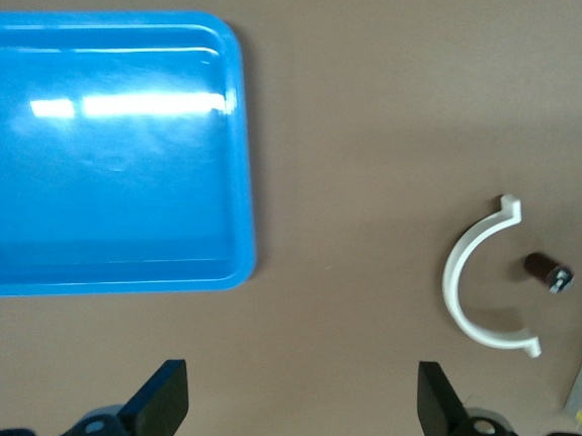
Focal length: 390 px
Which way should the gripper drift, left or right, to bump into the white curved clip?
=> Right
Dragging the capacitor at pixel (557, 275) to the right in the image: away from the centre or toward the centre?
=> Away from the centre
